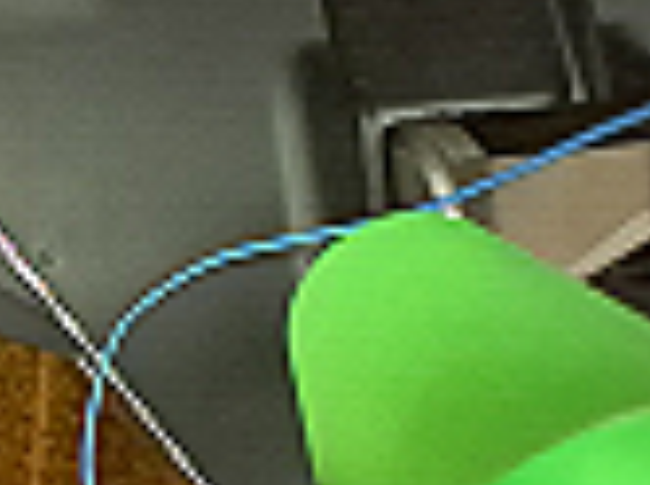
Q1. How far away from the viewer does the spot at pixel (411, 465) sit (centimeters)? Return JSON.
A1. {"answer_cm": 11.5}

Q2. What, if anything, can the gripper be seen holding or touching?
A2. Nothing that can be clearly made out.

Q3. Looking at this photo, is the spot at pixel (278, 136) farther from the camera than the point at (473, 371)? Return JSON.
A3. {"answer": true}

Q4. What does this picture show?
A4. A blurry close-up shows a smooth, bright green object with a blue cable running behind it, a thin white line crossing at the left, a brown patch in the lower left corner, and dark grey and tan shapes in the background.

